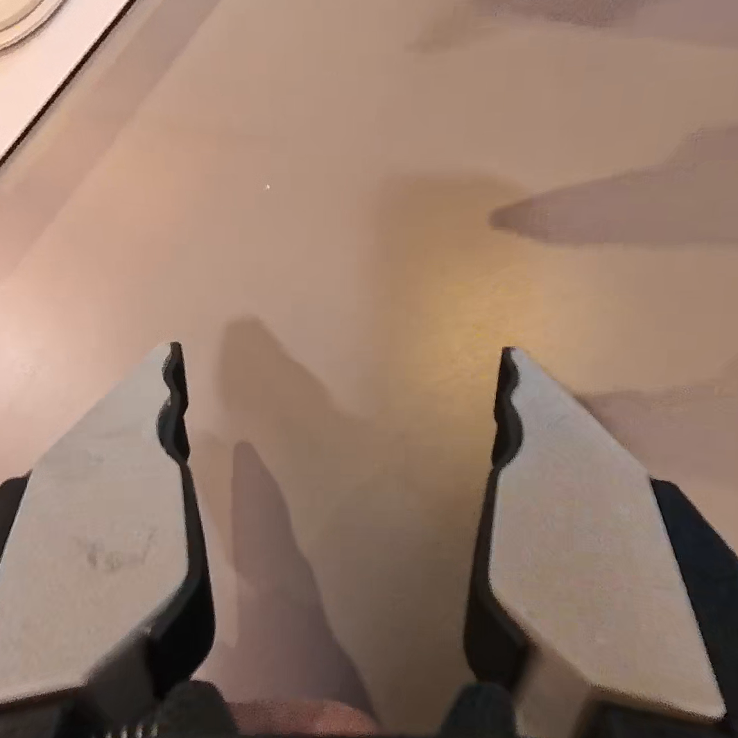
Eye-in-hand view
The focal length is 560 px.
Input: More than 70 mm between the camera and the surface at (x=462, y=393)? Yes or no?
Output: Yes
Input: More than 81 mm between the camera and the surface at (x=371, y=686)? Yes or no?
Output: Yes
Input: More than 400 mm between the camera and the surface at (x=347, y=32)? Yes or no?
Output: No
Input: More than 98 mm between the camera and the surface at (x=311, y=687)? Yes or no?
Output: Yes
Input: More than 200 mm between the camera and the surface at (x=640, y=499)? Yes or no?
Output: No
